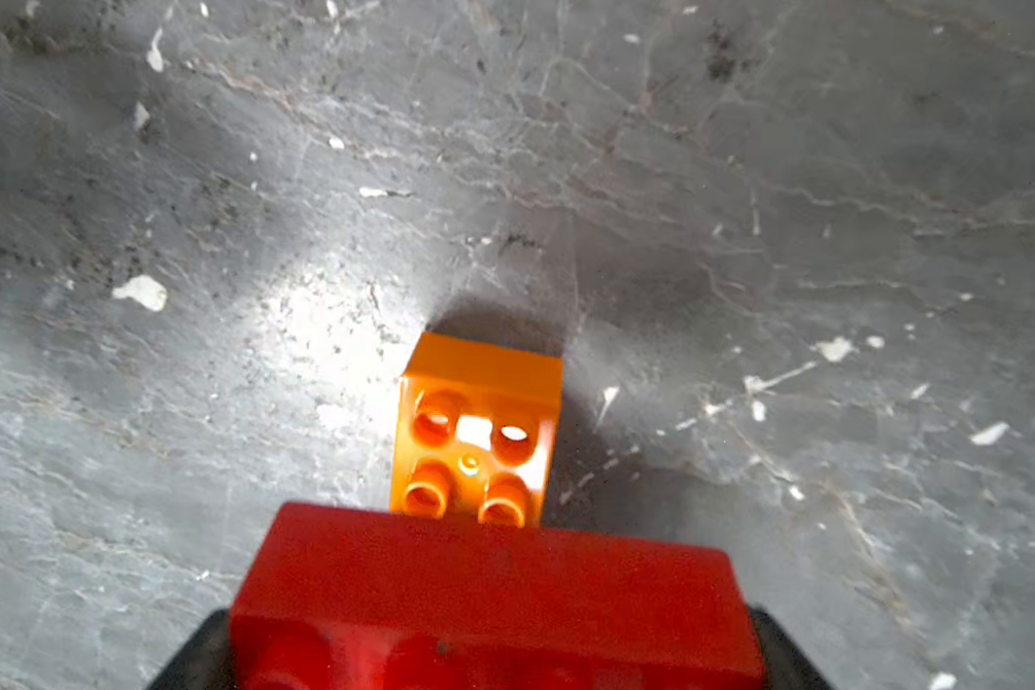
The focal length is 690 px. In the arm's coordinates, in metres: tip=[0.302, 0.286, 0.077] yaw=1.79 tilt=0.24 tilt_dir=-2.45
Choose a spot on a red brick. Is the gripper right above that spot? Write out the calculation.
Red brick: pixel (492, 579)
Where the gripper would land: (501, 643)
Error right in the picture ≈ -0.001 m
Error up in the picture ≈ 0.013 m
Picture right, in the arm's axes = (cos(yaw), sin(yaw)) = (cos(1.79), sin(1.79)) = (-0.217, 0.976)
Picture up, in the arm's axes = (-sin(yaw), cos(yaw)) = (-0.976, -0.217)
Move = error right × picture right + error up × picture up = -0.001 × (-0.217, 0.976) + 0.013 × (-0.976, -0.217) = (-0.012, -0.004) m
Goal = tip + move = (0.302, 0.286) + (-0.012, -0.004) = (0.290, 0.282) m
Distance to move = √((-0.012)² + (-0.004)²) = 0.013 m
Lined up (within 0.02 m)? 0.013 < 0.02, so yes
